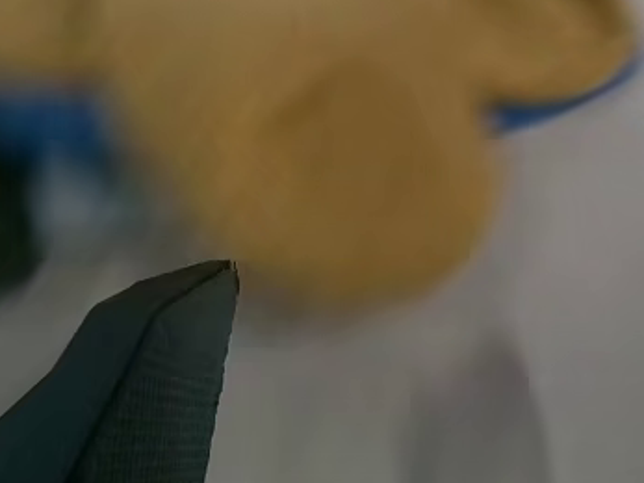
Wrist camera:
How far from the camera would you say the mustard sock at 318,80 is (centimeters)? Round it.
That's 12 cm.

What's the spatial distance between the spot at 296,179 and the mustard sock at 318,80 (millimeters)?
approx 16 mm

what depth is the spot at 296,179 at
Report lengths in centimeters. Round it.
Around 11 cm.

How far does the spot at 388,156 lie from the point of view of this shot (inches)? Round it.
Around 5 in.

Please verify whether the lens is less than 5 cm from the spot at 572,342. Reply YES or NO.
NO

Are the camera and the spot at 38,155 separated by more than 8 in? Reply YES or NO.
NO

